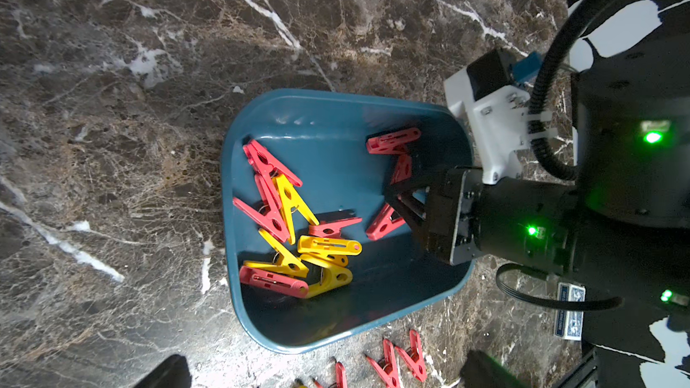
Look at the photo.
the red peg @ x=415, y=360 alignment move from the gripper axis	11 cm right, 21 cm down
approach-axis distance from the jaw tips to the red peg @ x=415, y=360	15 cm
